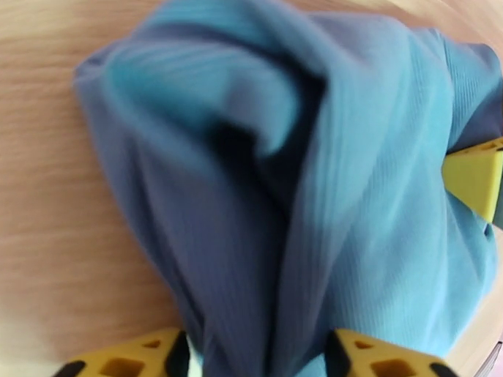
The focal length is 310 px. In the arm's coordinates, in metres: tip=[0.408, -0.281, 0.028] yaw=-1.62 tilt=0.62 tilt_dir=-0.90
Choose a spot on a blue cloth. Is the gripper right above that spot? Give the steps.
Blue cloth: pixel (299, 183)
Going straight down, the gripper lands at: (260, 342)
Gap right in the picture ~ 0.006 m
Gap up in the picture ~ 0.051 m
Picture right, in the arm's axes = (cos(yaw), sin(yaw)) = (cos(-1.62), sin(-1.62)) = (-0.049, -0.999)
Picture up, in the arm's axes = (-sin(yaw), cos(yaw)) = (0.999, -0.049)
Move = gap right * picture right + gap up * picture up = 0.006 * (-0.049, -0.999) + 0.051 * (0.999, -0.049) = (0.051, -0.008) m
Target = tip + move = (0.408, -0.281) + (0.051, -0.008) = (0.459, -0.289) m
Distance to move = sqrt(0.051**2 + (-0.008)**2) = 0.052 m
Lined up (within 0.02 m)? 0.052 >= 0.02, so no
